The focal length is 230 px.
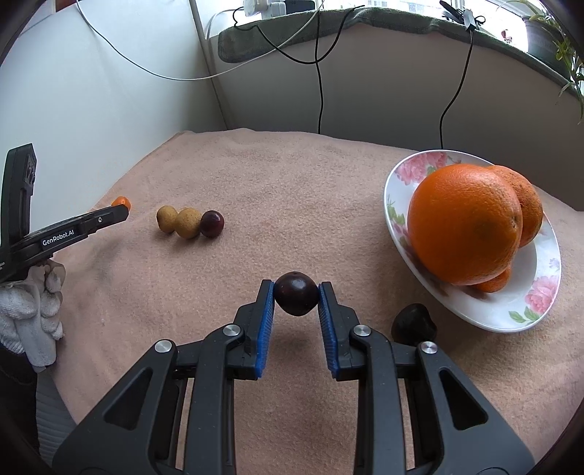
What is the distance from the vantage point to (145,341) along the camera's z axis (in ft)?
0.428

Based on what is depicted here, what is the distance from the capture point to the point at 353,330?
0.253 ft

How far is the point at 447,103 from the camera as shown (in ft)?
0.867

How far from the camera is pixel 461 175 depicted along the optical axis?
0.081 m

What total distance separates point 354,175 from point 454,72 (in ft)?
0.911

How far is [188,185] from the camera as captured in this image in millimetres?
261

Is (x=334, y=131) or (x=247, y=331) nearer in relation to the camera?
(x=247, y=331)

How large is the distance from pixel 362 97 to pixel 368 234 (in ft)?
0.956

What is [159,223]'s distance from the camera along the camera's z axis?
0.659 ft

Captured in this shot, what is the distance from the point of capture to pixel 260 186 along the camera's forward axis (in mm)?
225

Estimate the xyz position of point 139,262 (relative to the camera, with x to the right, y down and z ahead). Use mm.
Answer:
(-155, 32, 187)

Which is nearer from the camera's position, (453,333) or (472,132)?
(453,333)

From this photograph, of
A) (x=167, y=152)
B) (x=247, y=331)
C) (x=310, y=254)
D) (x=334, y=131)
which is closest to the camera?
(x=247, y=331)

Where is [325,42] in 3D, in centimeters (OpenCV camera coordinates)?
(5.4, -31.9, 28.0)

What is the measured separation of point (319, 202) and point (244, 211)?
71 mm

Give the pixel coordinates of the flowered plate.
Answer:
(526, 303)

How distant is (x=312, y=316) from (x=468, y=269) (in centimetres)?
9.6

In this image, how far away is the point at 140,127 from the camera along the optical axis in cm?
31.6

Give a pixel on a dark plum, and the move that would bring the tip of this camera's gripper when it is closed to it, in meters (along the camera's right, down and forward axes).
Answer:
(296,298), offset (0.000, -0.003, -0.020)
